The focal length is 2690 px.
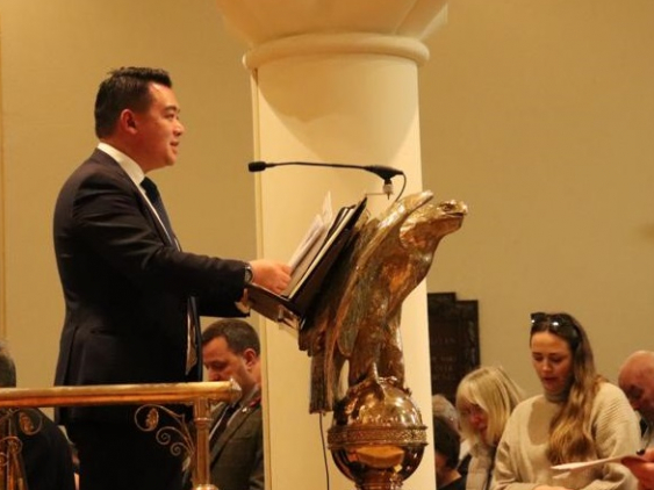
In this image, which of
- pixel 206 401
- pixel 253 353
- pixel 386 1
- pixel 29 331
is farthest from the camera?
pixel 29 331

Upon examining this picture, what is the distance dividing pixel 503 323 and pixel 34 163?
2.89m

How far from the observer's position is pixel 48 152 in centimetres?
1570

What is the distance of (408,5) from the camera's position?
24.4 feet

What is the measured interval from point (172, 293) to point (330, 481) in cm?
97

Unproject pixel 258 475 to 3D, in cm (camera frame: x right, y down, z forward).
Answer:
(-21, 72, 834)

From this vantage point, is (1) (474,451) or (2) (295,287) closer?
(2) (295,287)

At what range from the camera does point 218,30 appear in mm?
15902

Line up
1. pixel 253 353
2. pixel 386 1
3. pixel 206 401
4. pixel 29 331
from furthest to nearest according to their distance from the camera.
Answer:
1. pixel 29 331
2. pixel 253 353
3. pixel 386 1
4. pixel 206 401

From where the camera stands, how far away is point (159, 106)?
7.04 metres

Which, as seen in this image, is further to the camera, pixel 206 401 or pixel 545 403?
pixel 545 403

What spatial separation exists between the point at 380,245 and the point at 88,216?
0.90m

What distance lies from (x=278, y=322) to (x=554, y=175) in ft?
30.6

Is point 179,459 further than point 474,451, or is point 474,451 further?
point 474,451

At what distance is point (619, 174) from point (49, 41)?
11.4ft

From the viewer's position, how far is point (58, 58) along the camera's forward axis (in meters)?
15.9

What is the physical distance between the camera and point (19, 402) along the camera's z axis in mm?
5652

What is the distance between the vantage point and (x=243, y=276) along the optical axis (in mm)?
6294

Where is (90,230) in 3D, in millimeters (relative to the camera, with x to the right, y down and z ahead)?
(-582, -36, 6586)

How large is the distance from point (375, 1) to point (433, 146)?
838 centimetres

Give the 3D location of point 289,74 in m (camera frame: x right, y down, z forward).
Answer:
(-0.10, -0.48, 7.51)

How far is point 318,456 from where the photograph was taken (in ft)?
23.9

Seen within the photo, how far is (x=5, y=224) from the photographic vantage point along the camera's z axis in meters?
15.7
